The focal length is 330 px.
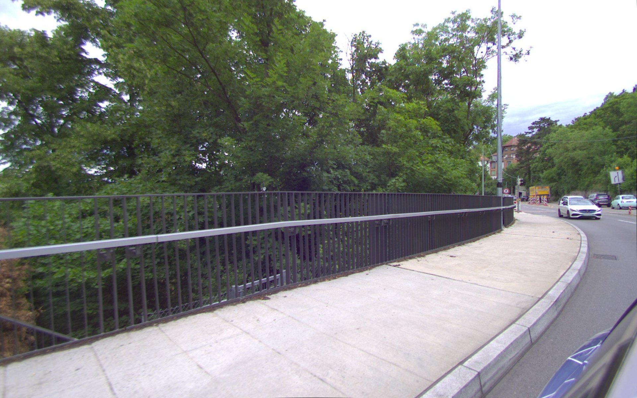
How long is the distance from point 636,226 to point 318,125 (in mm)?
18348

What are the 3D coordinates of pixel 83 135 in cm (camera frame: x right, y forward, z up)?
(-991, 1416, 248)

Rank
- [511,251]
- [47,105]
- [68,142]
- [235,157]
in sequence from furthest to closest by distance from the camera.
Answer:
[47,105] > [68,142] > [511,251] > [235,157]

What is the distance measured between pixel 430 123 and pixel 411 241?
6.05 meters

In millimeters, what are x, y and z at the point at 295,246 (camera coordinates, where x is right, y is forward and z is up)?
(-480, 8372, -1262)

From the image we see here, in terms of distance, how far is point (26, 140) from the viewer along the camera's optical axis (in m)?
18.8

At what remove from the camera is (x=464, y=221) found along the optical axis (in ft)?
30.0

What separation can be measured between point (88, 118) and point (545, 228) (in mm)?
20026

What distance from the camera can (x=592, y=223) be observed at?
59.1 ft

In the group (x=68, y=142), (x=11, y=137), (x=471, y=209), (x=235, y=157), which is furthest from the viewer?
(x=11, y=137)

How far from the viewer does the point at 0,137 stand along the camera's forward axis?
59.5 ft

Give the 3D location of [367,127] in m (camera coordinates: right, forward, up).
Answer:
(2.73, 16.98, 3.38)

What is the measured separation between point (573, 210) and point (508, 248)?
65.7 feet

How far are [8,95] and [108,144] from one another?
5143mm

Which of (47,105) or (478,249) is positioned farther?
(47,105)

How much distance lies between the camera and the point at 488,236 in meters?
10.5

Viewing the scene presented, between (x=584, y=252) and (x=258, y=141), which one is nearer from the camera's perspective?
(x=258, y=141)

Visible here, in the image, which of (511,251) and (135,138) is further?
(135,138)

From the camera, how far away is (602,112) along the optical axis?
202 ft

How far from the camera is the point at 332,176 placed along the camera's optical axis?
10293 mm

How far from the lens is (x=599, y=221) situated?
64.7 ft

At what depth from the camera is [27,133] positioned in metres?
16.4

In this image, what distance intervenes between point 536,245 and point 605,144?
194 feet
